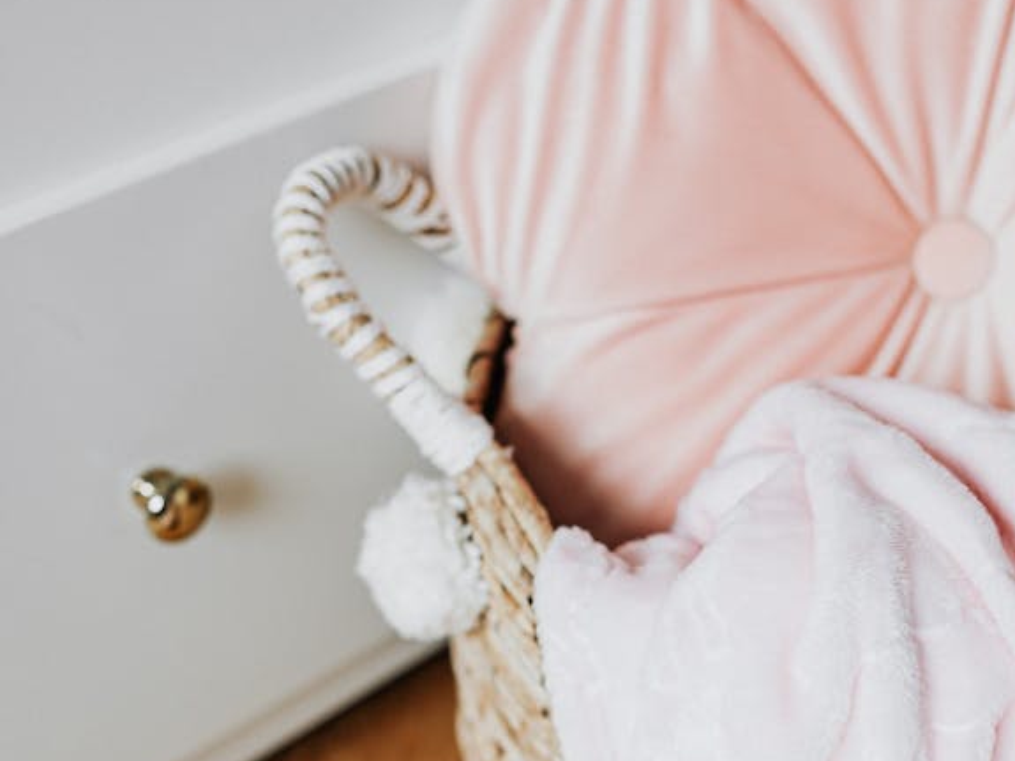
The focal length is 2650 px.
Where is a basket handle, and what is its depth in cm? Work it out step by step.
Position in the image: (352, 313)
Opposite edges: (320, 154), (451, 475)
Span in the image = sqrt((451 - 320)^2 + (475 - 154)^2) = 347 px
Actual span: about 12.4 cm
Depth = focal length * actual span / span in the image = 2650 * 12.4 / 347 = 94.7 cm
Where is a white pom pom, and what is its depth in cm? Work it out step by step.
Position in the image: (424, 560)
Opposite edges: (405, 477), (436, 640)
Span in the image = sqrt((436 - 405)^2 + (640 - 477)^2) = 166 px
Actual span: about 6.1 cm
Depth = focal length * actual span / span in the image = 2650 * 6.1 / 166 = 97.4 cm
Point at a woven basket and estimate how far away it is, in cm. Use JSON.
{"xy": [507, 548], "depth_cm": 93.7}
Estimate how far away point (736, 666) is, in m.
0.845
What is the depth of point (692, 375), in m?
0.992
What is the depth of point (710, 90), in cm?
97.8
